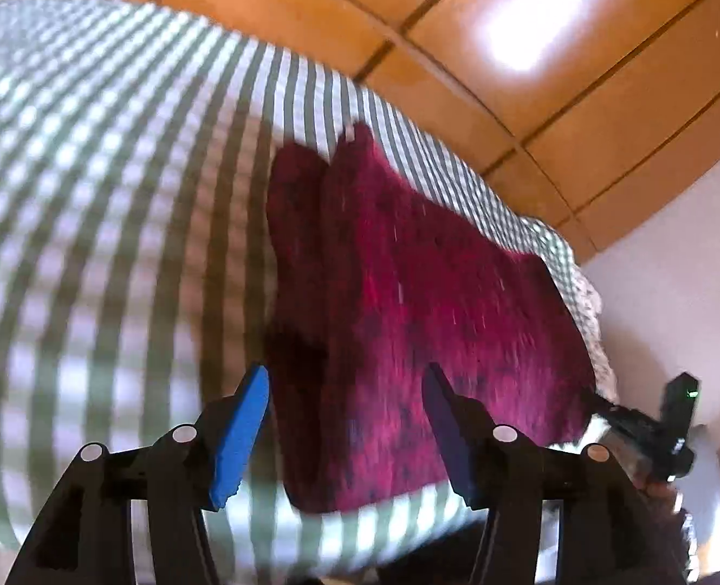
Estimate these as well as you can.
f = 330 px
Any idea how far the checked bed near (76, 207) is from the spot at (87, 389)?
10.9 cm
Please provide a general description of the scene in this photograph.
A dark red, folded piece of fabric lies on a green and white checked cloth, with brown panelling behind it and a pale wall to the right. Two black gripper fingers, one with a blue inner face, reach in from the bottom edge. Another dark mechanical device is partly visible at the right, touching or close to the fabric.
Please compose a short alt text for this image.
Black gripper fingers are positioned before a dark red folded textile on a checked cloth.
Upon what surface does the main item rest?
A green and white checked cloth.
Give the 3D distance separating the spot at (388, 49) and the spot at (209, 71).
32.4 cm
